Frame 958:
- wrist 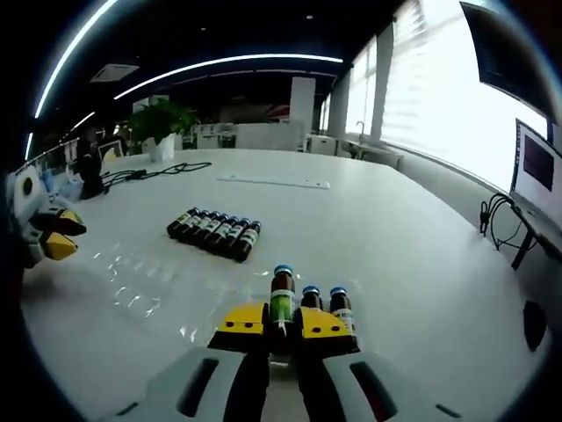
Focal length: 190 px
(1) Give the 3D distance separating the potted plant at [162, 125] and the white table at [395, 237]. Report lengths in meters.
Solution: They're about 0.92 metres apart.
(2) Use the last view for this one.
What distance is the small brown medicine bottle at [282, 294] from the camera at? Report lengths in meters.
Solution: Around 0.11 metres.
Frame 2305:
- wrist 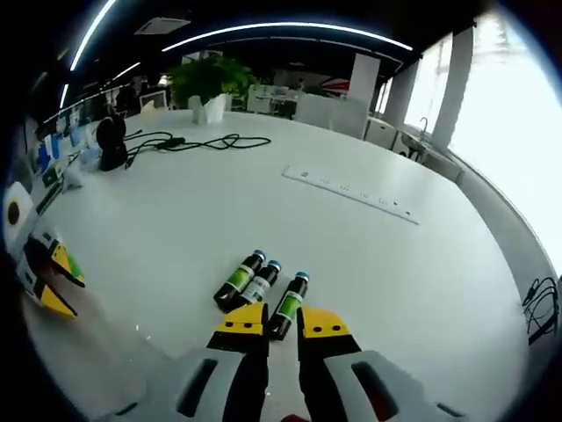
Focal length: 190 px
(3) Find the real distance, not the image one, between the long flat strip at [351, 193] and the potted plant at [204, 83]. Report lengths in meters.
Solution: It comes to 0.63 metres.
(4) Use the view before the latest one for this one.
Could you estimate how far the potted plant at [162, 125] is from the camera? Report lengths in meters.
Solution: About 0.61 metres from the camera.
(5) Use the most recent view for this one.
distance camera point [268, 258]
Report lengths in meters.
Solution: It's 0.20 metres away.
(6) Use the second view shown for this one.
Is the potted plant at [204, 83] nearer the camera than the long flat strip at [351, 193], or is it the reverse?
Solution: The closer one is the long flat strip.
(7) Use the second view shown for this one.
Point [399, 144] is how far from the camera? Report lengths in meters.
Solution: Around 2.00 metres.
